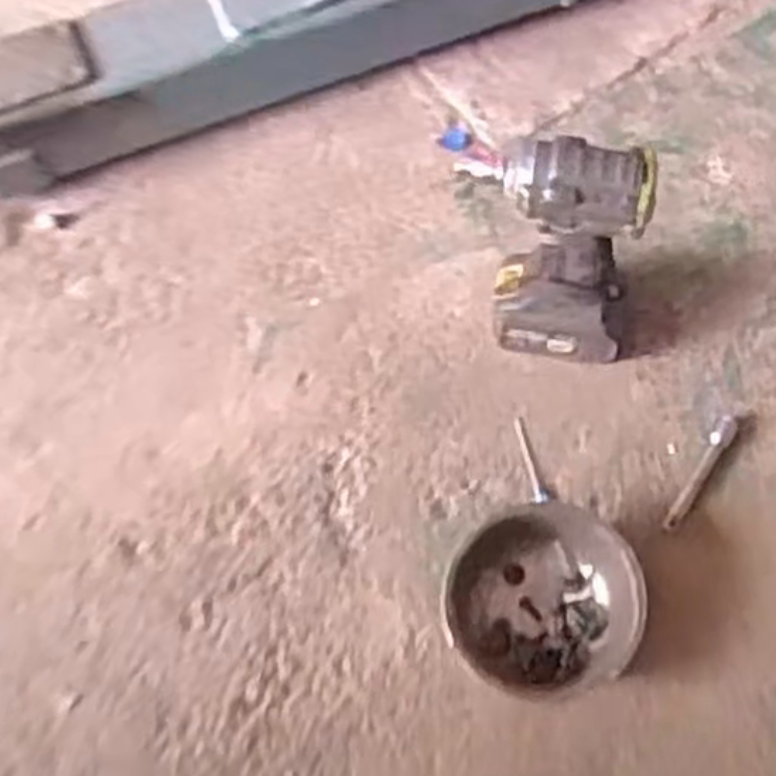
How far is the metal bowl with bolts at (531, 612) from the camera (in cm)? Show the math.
Edges: (440, 600), (647, 600)
True size ≈ 17.6 cm
Size in the image = 647 − 440 = 207 px
Focal length ≈ 1110 px
Depth = focal length × true size / size in the image = 1110 × 17.6 / 207 = 94.4 cm
